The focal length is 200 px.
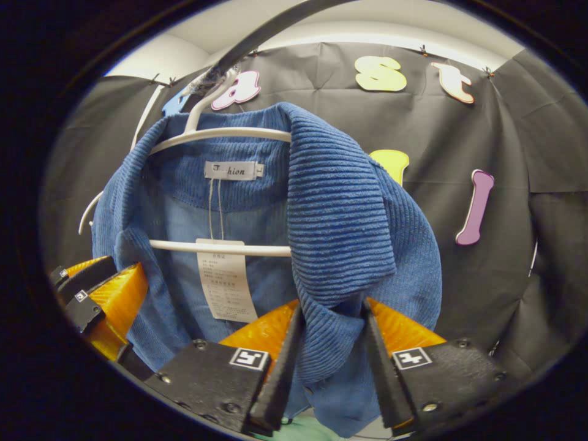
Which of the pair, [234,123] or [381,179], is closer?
[381,179]

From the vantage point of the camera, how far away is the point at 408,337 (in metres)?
0.069

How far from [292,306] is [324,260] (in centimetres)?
5.8

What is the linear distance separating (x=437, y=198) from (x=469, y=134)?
34.0 cm

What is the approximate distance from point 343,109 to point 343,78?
19.2cm

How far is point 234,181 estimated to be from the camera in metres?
0.142

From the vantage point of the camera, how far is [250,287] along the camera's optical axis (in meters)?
0.148

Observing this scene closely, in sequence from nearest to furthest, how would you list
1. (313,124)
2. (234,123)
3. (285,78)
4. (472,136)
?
(313,124), (234,123), (472,136), (285,78)

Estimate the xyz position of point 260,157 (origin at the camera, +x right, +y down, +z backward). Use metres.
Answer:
(-0.026, -0.052, -0.137)

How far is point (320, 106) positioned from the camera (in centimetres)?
55.4

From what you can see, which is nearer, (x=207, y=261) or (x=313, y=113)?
(x=207, y=261)

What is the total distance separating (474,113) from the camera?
396 mm

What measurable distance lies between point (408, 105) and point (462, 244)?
0.584m

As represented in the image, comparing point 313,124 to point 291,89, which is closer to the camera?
point 313,124

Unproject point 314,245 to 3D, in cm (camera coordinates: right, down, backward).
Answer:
(1.0, 1.4, -9.7)

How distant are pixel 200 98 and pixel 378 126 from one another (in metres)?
0.775

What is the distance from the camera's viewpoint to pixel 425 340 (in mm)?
62

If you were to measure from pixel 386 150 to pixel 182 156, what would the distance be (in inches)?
20.87

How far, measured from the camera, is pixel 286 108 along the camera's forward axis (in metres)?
0.119

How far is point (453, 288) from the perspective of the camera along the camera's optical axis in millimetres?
503

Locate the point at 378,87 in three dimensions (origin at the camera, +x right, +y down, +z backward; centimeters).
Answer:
(27.0, -55.4, -50.5)

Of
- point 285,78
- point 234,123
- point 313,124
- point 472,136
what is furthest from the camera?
point 285,78

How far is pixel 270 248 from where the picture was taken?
0.440 ft
